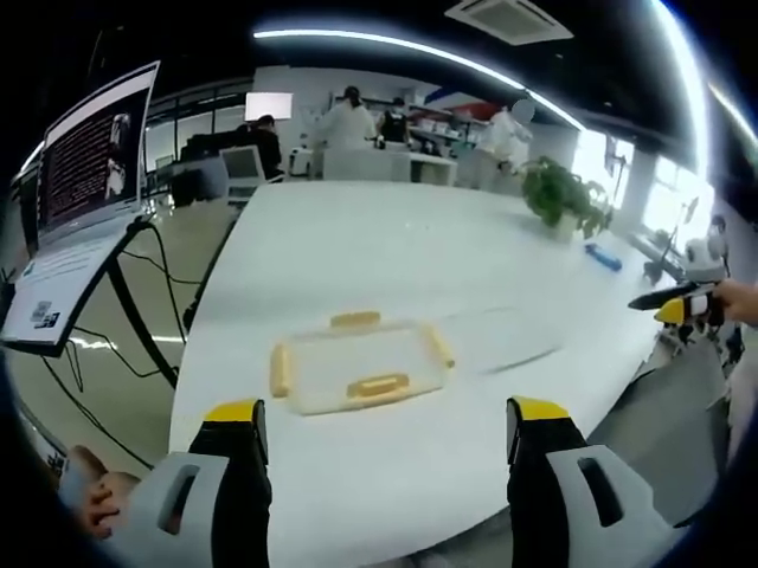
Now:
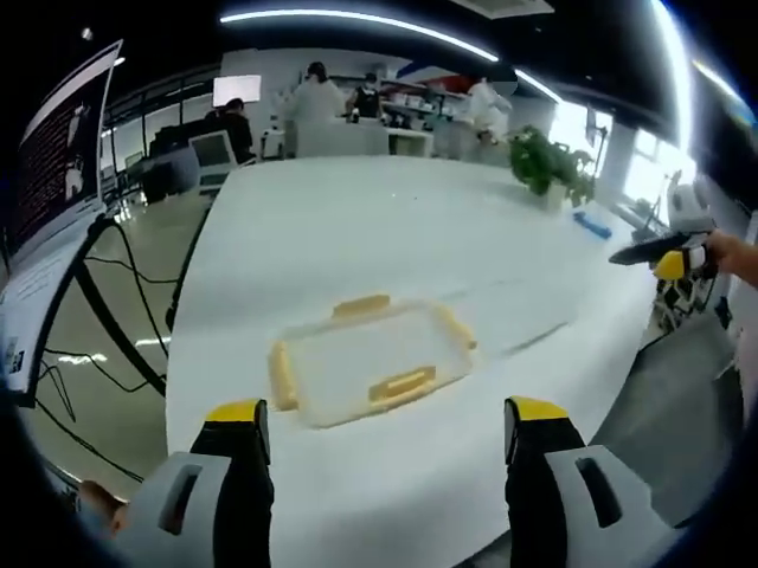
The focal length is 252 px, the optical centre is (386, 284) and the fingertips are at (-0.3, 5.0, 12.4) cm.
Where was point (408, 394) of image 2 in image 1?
[382, 397]
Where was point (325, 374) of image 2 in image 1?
[315, 372]
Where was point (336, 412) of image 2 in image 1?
[320, 404]
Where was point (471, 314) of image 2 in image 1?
[458, 335]
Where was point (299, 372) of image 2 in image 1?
[294, 367]
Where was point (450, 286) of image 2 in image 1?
[442, 310]
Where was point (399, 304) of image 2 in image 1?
[389, 322]
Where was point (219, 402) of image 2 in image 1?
[219, 402]
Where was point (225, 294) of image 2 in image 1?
[242, 298]
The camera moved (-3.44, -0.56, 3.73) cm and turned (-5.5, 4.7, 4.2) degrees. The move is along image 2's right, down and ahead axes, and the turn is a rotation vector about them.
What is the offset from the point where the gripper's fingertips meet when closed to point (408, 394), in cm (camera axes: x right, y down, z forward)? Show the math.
Same point in image 1: (382, 397)
Lens distortion: small
With the camera's turn undone = (382, 397) rotated by (5.5, -4.7, -4.2) degrees = (369, 370)
Disparity in x = 369 − 408 = -39 px
Pixels from centre = 369 − 386 = -17 px
Depth = (focal length × move right − pixels from centre × move ahead) ÷ disparity = (252 × (-3.44) − (-17) × 3.73) ÷ (-39) = (-866.88 − (-63.41)) ÷ (-39) = -803.47 ÷ (-39) = 20.6 cm
Right of the camera ≈ 1.9 cm
Down from the camera ≈ 9.7 cm
Offset = (right, down, depth) − fingertips = (1.9, 9.7, 20.6) − (-0.3, 5.0, 12.4) = (2.2, 4.7, 8.2) cm
Is that point where the fingertips would close? no
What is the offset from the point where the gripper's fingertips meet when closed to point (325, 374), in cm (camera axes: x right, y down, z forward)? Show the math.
Same point in image 1: (315, 372)
Lens distortion: small
With the camera's turn undone = (315, 372) rotated by (5.5, -4.7, -4.2) degrees = (300, 353)
Disparity in x = 300 − 325 = -25 px
Pixels from centre = 300 − 386 = -86 px
Depth = (focal length × move right − pixels from centre × move ahead) ÷ disparity = (252 × (-3.44) − (-86) × 3.73) ÷ (-25) = (-866.88 − (-320.78)) ÷ (-25) = -546.1 ÷ (-25) = 21.8 cm
Right of the camera ≈ -5.7 cm
Down from the camera ≈ 8.4 cm
Offset = (right, down, depth) − fingertips = (-5.7, 8.4, 21.8) − (-0.3, 5.0, 12.4) = (-5.4, 3.4, 9.4) cm
Is that point where the fingertips would close? no
